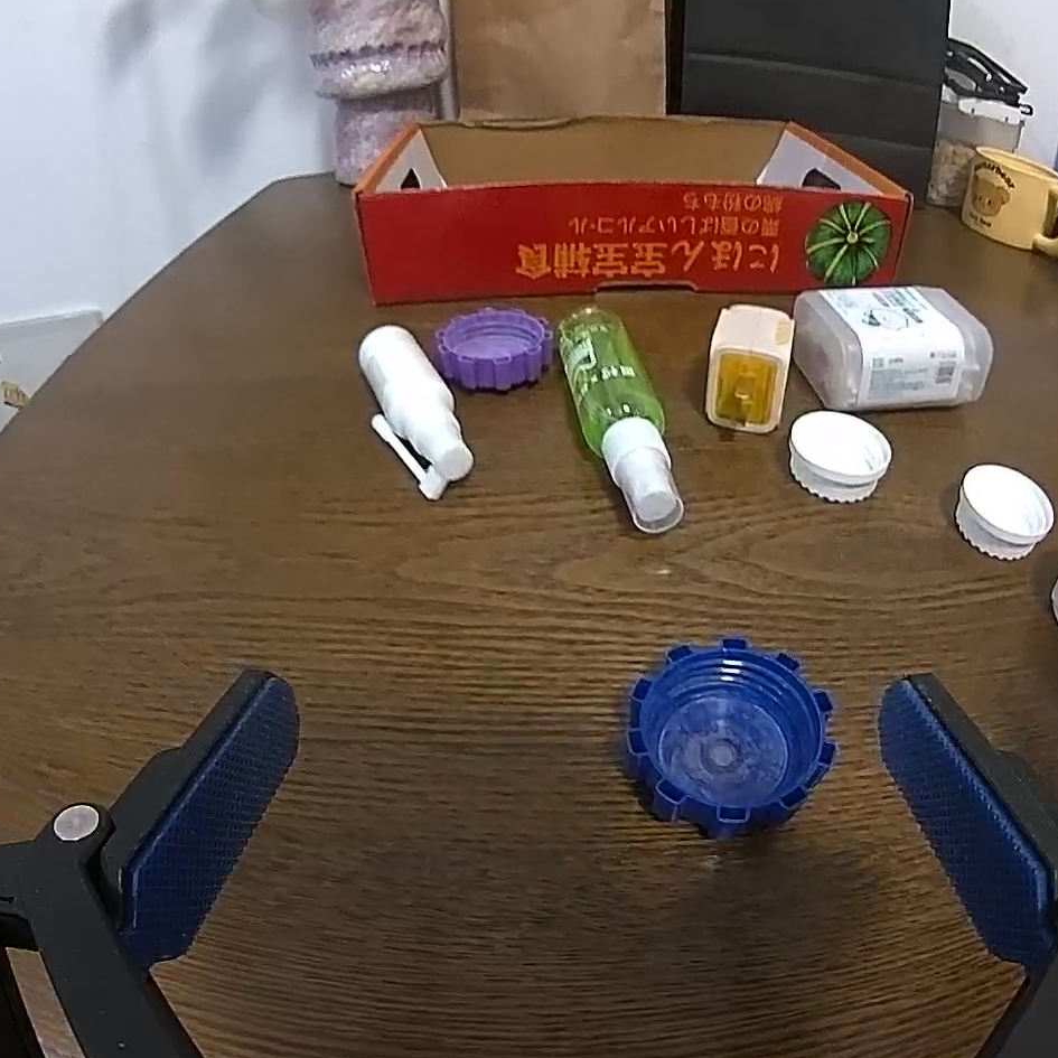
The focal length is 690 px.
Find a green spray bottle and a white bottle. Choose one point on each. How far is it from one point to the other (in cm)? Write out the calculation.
Green spray bottle: pixel (612, 392), depth ≈ 25.8 cm
White bottle: pixel (413, 398), depth ≈ 26.4 cm
Offset across the image ≈ 7.8 cm
Depth offset = 26.4 − 25.8 = 0.6 cm
Total distance = √(offset across the image² + depth offset²) = √(7.8² + 0.6²) = 7.8 cm
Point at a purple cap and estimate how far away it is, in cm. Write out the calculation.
Pixel: (488, 347)
Edges: (434, 349), (549, 349)
Apparent span = 549 − 434 = 115 px
Physical span ≈ 5.2 cm
Distance = focal length × physical span ÷ apparent span = 690 × 5.2 ÷ 115 = 31.2 cm
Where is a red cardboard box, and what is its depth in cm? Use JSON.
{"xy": [469, 211], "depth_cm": 34.8}
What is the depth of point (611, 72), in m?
0.561
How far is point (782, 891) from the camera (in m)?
0.143
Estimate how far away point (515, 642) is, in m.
0.205
